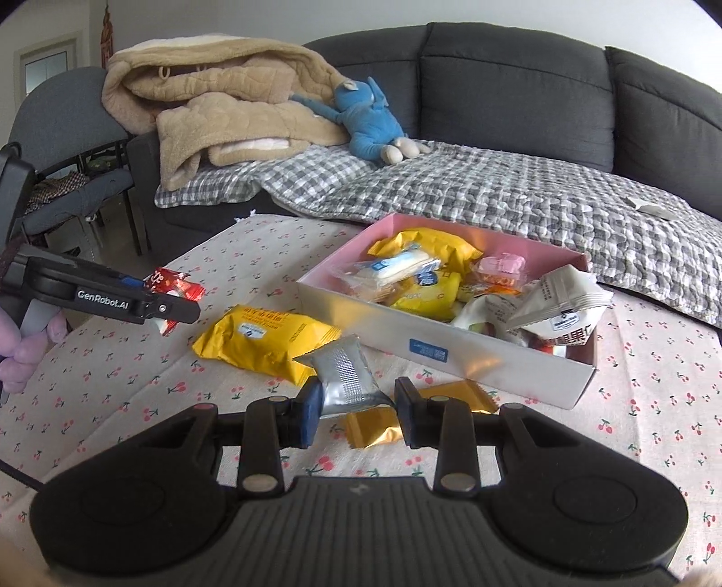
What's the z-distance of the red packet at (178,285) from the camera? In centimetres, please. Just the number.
24
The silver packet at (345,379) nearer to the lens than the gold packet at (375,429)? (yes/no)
Yes.
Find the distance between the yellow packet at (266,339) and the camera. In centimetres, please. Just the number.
25
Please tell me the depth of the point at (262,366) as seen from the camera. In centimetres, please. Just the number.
26
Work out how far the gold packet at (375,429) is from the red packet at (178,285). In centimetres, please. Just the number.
18
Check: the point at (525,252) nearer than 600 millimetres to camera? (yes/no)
Yes.
